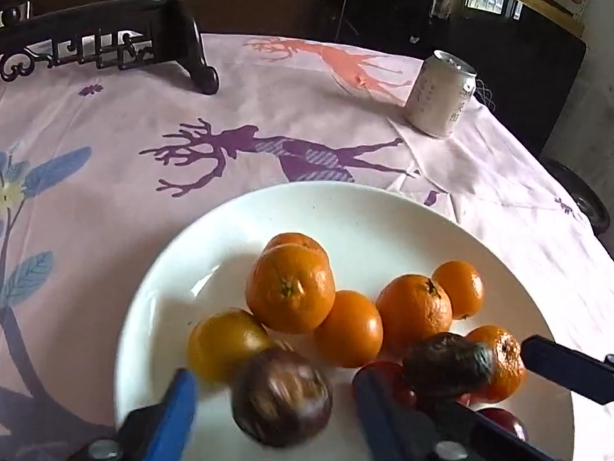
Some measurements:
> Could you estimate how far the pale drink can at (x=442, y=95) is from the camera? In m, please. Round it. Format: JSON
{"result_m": 0.35}
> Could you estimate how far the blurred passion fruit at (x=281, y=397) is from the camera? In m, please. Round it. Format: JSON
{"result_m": 0.15}
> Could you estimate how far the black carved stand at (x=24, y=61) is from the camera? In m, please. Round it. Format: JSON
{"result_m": 0.28}
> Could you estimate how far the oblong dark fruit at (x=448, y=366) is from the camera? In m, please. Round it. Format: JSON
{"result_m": 0.15}
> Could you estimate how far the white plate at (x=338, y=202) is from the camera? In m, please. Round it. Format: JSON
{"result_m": 0.24}
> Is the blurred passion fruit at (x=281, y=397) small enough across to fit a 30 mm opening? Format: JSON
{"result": false}
